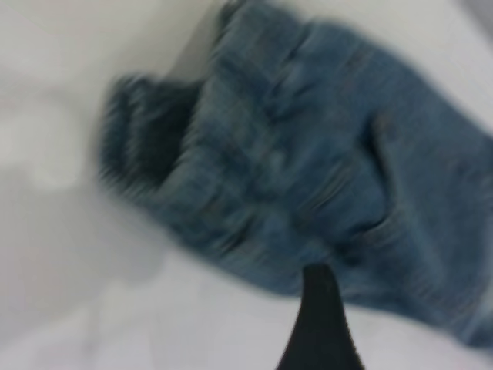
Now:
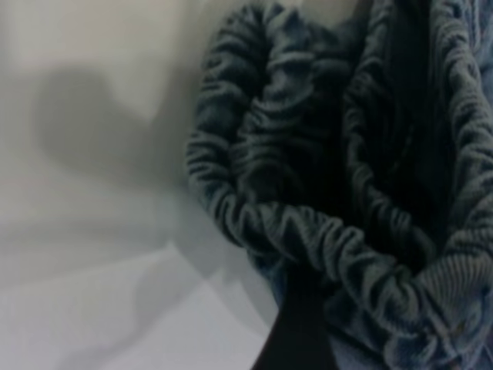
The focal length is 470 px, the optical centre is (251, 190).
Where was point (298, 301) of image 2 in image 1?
on the gripper
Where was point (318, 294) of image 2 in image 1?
on the gripper
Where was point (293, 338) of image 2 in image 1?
on the gripper
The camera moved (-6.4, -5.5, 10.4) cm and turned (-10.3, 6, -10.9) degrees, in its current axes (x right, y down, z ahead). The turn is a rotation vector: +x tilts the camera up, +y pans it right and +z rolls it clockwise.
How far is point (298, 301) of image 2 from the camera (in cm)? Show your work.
Match in image 1: it moves with the camera, so can't triangulate
Estimated depth ≈ 10.4 cm
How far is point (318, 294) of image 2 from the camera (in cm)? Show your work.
Match in image 1: it moves with the camera, so can't triangulate
Estimated depth ≈ 10.8 cm
